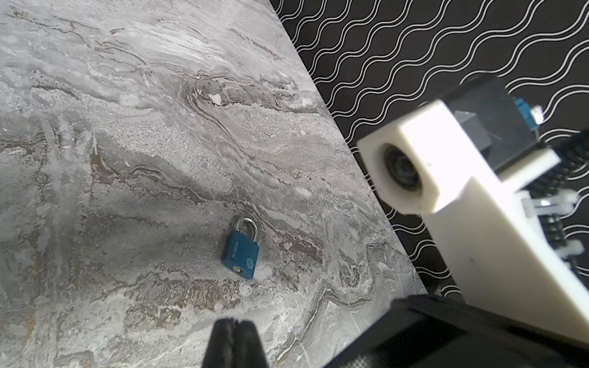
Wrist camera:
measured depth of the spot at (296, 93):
0.60 m
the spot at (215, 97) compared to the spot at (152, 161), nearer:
The spot at (152, 161)
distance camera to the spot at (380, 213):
0.64 m
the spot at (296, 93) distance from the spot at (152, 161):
0.35 m
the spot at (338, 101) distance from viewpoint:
0.72 m
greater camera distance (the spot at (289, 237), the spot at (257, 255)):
The spot at (289, 237)
